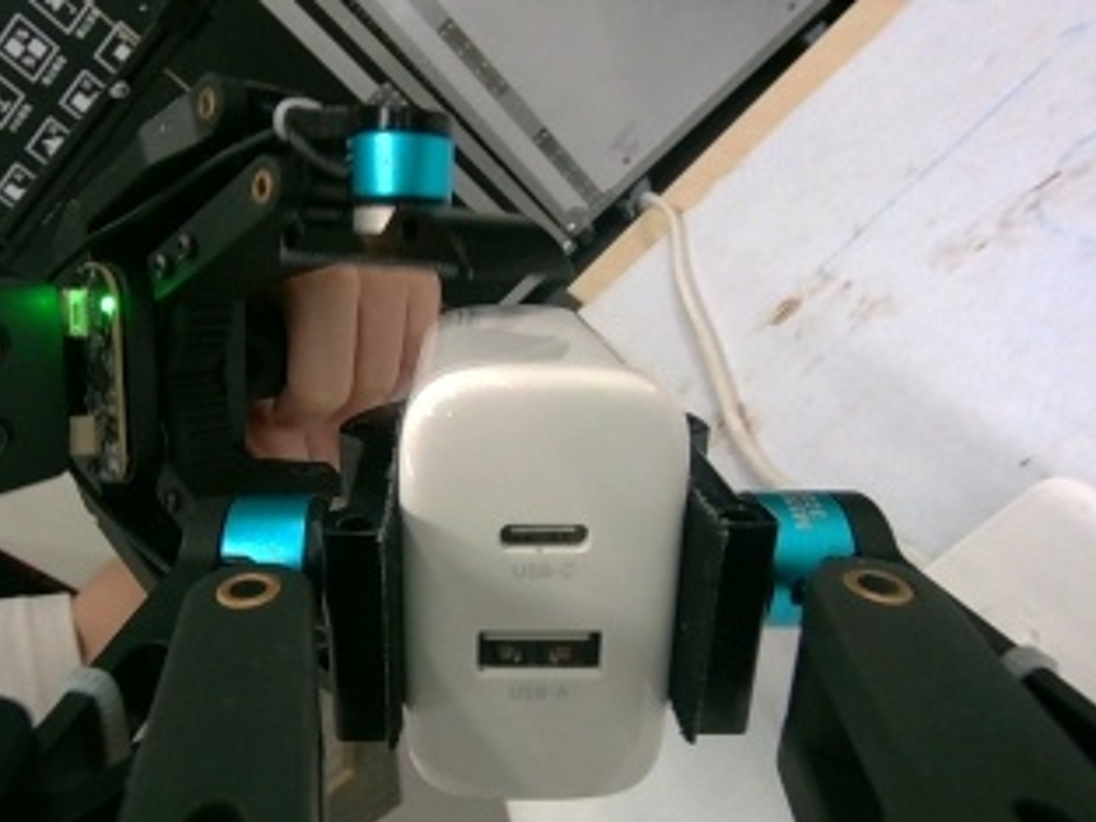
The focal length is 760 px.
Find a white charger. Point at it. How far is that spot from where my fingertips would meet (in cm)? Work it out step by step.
Where the fingertips would meet: at (496, 463), depth ~ 11.2 cm
White charger: at (544, 470), depth ~ 8.4 cm
Ahead = object depth - fingertip depth = 8.4 - 11.2 = -2.8 cm
Right of the fingertips ~ 0.3 cm
Down from the fingertips ~ -0.1 cm
Straight-line distance = sqrt(ahead**2 + right**2 + down**2) = sqrt((-2.8)**2 + 0.3**2 + (-0.1)**2) = 2.8 cm
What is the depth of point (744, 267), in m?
0.40
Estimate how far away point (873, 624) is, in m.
0.07
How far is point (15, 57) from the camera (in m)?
1.00
